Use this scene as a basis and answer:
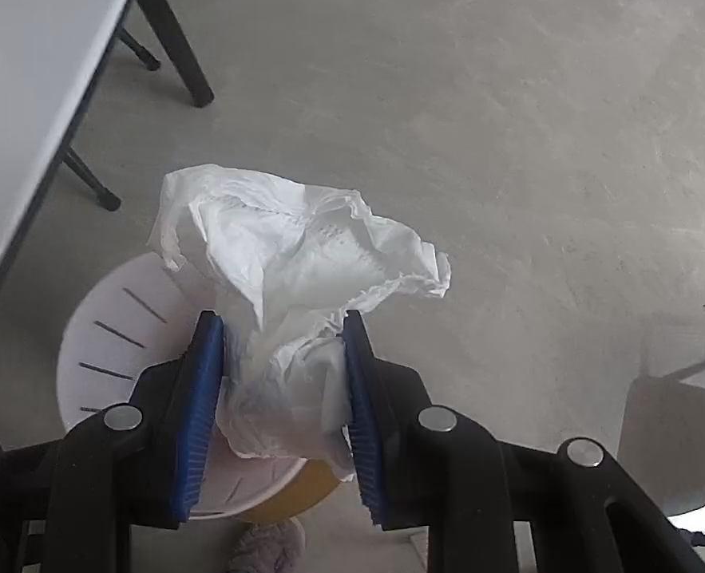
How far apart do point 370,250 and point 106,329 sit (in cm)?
41.8

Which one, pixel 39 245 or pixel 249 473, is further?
pixel 39 245

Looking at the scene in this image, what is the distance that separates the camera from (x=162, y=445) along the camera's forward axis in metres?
0.074

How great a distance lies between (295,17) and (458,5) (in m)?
0.468

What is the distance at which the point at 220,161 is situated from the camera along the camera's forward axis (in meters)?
1.042

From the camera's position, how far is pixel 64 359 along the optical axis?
401 millimetres

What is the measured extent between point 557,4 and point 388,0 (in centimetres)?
53.6

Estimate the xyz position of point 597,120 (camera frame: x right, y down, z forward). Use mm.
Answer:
(643, -391, 1101)

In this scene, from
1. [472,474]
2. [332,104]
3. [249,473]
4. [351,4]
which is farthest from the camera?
[351,4]

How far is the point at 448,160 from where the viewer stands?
1.055 m

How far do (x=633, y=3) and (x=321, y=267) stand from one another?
1.726 metres

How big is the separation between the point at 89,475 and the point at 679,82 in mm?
1626

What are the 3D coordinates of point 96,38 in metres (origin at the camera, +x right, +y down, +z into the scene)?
(-0.152, -0.146, 0.239)

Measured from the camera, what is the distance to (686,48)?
1200 millimetres

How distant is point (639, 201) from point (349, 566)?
1007 millimetres

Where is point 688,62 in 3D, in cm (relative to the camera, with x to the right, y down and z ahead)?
(110.7, -63.1, 118.0)

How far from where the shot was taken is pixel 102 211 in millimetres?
1007

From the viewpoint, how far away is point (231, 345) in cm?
11.1

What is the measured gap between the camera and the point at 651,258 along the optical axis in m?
1.001

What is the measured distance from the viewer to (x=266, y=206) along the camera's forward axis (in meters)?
0.116

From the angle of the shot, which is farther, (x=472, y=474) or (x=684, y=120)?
(x=684, y=120)

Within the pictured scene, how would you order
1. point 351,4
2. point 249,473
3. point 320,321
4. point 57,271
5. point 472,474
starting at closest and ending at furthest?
1. point 472,474
2. point 320,321
3. point 249,473
4. point 57,271
5. point 351,4

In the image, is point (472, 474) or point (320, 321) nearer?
point (472, 474)
